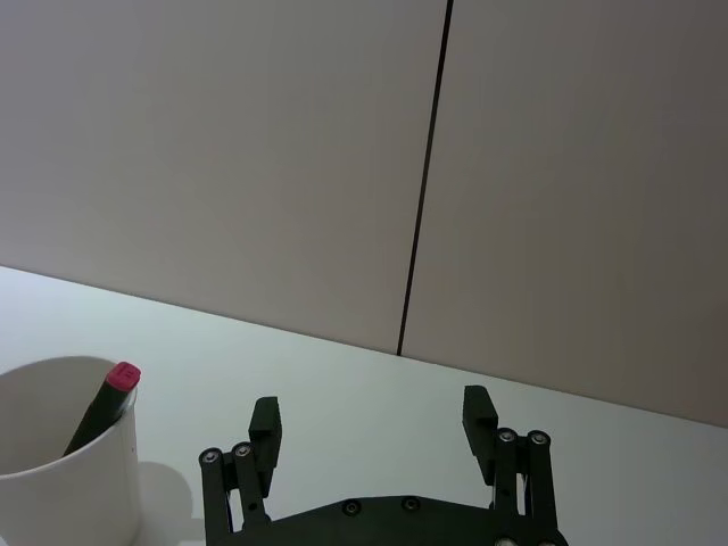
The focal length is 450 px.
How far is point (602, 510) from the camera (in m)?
0.33
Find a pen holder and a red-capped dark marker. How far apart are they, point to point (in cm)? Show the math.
Pen holder: pixel (76, 499), depth ≈ 23.0 cm
Red-capped dark marker: pixel (107, 406), depth ≈ 21.8 cm
Gap across the image ≈ 5.6 cm
Depth gap = 23.0 − 21.8 = 1.2 cm
Total distance = √(gap across the image² + depth gap²) = √(5.6² + 1.2²) = 5.7 cm
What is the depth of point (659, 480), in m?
0.36
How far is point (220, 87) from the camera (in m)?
0.39
